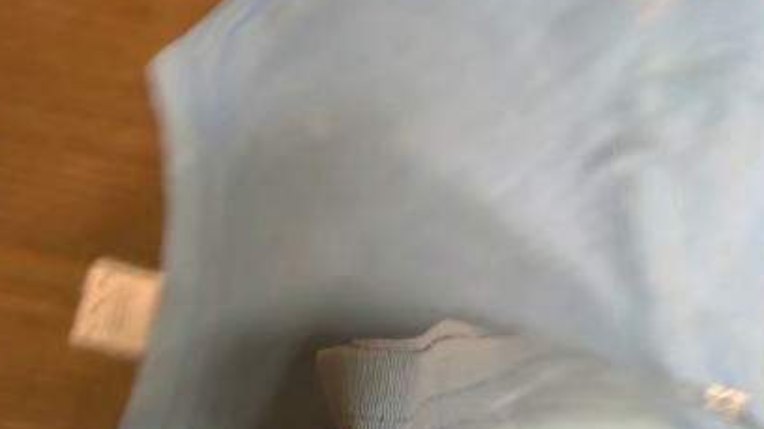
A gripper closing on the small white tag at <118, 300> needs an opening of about 1 inch.
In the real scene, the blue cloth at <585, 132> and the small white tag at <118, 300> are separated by 7 inches, point to point.
